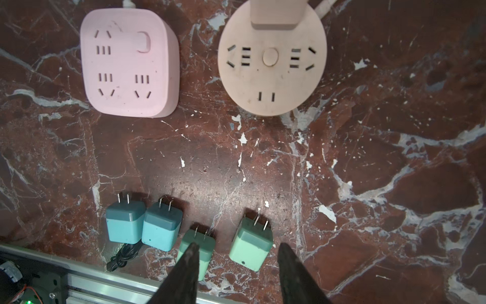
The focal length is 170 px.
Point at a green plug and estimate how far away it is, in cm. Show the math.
Pixel: (254, 236)
Opposite edges: (235, 235), (269, 250)
Size in pixels = sqrt((269 - 235)^2 + (250 - 235)^2) = 37 px
Physical size ≈ 4.3 cm
Depth = focal length * physical size / size in pixels = 170 * 4.3 / 37 = 19.8 cm
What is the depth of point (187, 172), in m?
0.223
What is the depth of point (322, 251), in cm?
21.9
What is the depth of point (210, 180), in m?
0.221
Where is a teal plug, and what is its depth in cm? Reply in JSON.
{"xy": [125, 212], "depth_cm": 21.4}
